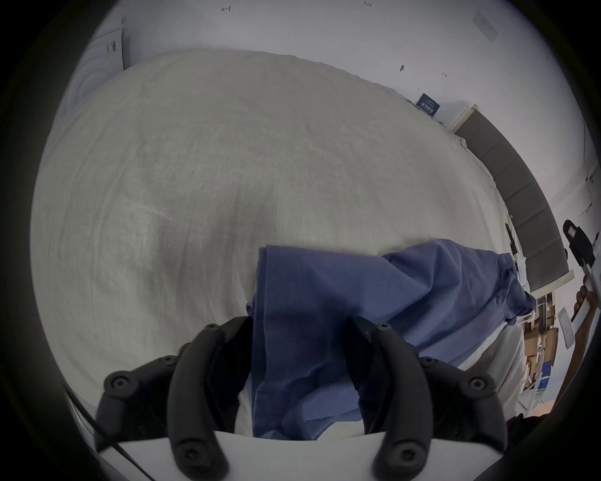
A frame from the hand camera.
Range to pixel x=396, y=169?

22.8 cm.

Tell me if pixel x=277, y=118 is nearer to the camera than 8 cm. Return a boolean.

False

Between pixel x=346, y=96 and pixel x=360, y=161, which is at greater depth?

Pixel x=346, y=96.

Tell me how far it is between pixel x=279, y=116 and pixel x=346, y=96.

24.5 cm.

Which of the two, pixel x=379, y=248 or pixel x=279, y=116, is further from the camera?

Pixel x=279, y=116.

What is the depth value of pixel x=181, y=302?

9.4 cm.

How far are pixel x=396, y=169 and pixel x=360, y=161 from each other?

7.1 cm.

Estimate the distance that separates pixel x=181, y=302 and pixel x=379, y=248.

16.6 cm.

